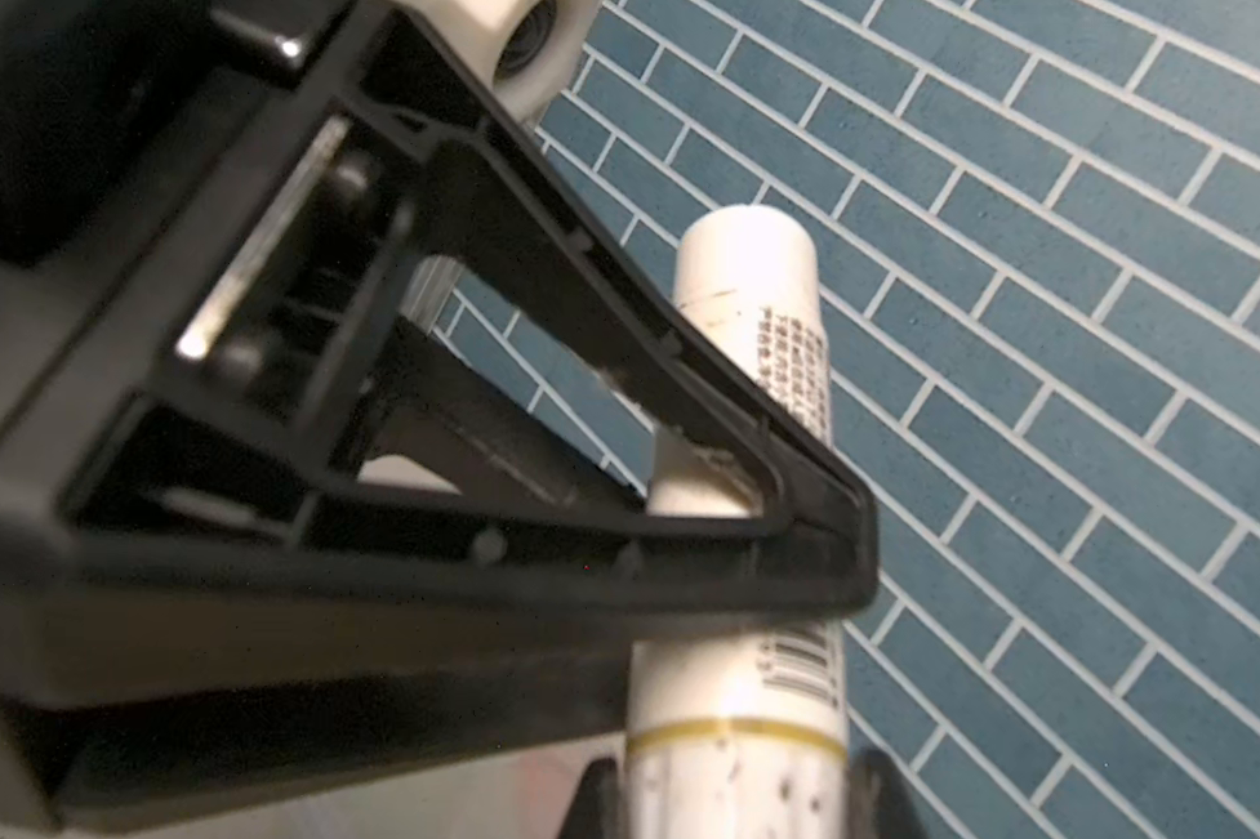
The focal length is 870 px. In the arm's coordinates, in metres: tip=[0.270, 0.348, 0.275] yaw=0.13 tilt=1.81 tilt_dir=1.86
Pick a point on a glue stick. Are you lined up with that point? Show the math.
Glue stick: pixel (733, 811)
Going straight down, the gripper lands at: (717, 802)
Error right in the picture ≈ -0.002 m
Error up in the picture ≈ -0.010 m
Picture right, in the arm's axes = (cos(yaw), sin(yaw)) = (cos(0.13), sin(0.13)) = (0.992, 0.130)
Picture up, in the arm's axes = (-sin(yaw), cos(yaw)) = (-0.130, 0.992)
Move = error right * picture right + error up * picture up = -0.002 * (0.992, 0.130) + (-0.010) * (-0.130, 0.992) = (-0.001, -0.010) m
Target = tip + move = (0.270, 0.348) + (-0.001, -0.010) = (0.269, 0.338) m
Distance to move = sqrt((-0.001)^2 + (-0.010)^2) = 0.010 m
Lined up (within 0.02 m)? 0.010 < 0.02, so yes
